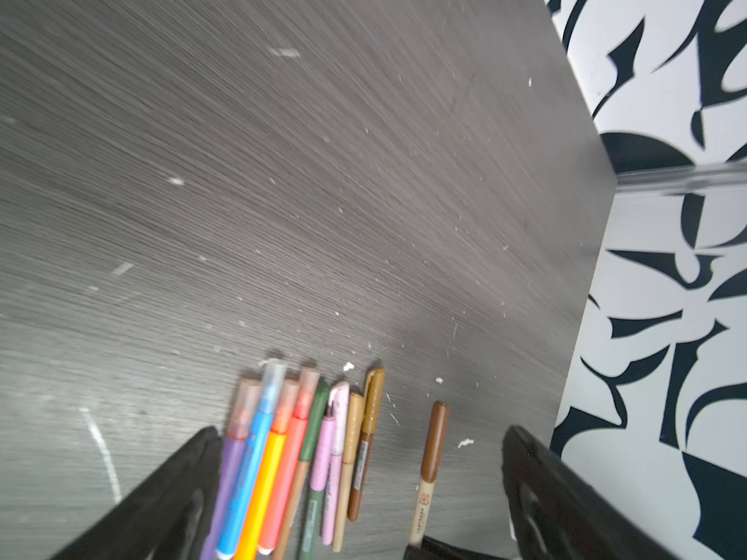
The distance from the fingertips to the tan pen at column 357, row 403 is 7.7 inches.
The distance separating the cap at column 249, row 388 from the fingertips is 5.8 inches.
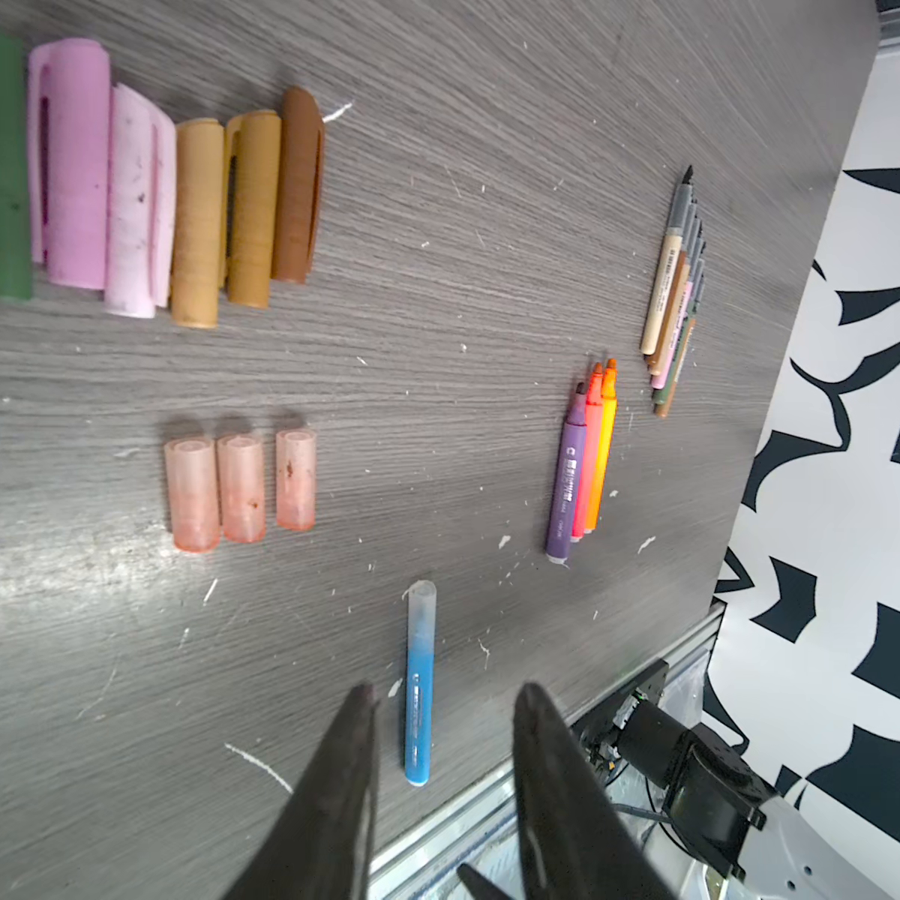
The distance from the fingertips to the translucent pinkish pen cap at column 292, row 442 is 4.9 inches.
